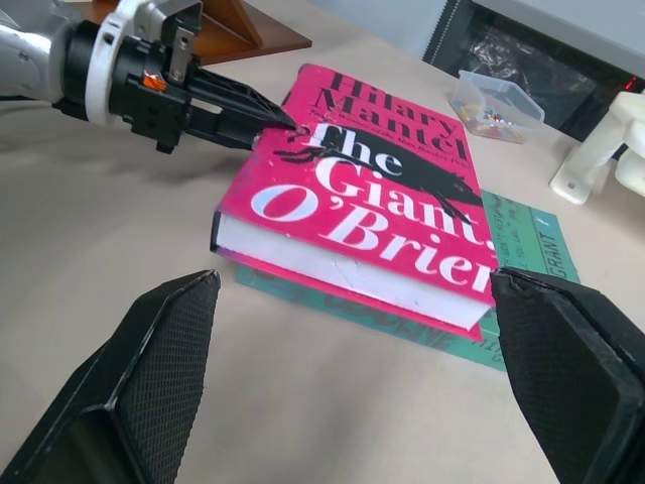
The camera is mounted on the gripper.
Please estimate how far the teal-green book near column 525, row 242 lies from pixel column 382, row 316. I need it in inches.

6.5 in

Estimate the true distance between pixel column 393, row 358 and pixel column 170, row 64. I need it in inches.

8.9 in

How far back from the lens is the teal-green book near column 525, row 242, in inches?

13.1 in

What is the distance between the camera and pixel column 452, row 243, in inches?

9.8 in

